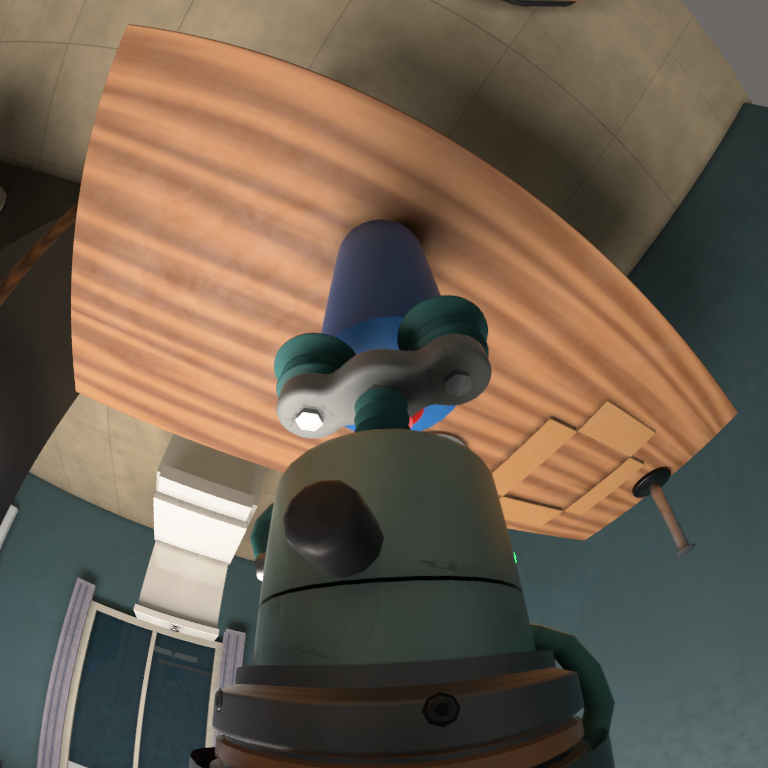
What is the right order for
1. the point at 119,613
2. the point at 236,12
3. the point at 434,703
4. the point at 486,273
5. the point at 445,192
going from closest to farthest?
the point at 434,703 < the point at 445,192 < the point at 486,273 < the point at 236,12 < the point at 119,613

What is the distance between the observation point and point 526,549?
3.959 ft

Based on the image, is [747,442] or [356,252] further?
[747,442]

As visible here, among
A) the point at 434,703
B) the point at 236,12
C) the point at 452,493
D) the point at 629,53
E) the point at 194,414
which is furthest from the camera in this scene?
the point at 629,53

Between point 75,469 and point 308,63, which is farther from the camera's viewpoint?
point 75,469

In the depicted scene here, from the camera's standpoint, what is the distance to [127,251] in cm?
27.8

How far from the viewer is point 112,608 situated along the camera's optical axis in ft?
5.578

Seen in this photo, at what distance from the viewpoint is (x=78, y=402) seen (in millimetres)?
1480

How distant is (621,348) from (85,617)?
2.901 meters

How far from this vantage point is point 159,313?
324 millimetres

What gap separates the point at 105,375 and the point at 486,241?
453 millimetres

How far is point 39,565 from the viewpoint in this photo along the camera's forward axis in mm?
1545

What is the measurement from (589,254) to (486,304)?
0.380ft

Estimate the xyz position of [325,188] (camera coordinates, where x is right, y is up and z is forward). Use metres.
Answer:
(-0.046, 0.155, 0.264)

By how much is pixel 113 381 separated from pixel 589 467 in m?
0.692

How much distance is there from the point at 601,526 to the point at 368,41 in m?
1.353

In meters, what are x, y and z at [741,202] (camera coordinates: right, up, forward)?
(1.193, 0.606, 0.713)

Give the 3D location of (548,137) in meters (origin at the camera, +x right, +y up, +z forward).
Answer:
(0.505, 0.757, 0.885)

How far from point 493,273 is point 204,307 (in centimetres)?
27.4

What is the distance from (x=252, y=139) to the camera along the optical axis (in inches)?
9.16

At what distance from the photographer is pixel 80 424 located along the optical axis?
62.26 inches

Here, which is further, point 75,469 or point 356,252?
point 75,469

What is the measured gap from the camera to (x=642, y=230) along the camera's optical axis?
106.1cm
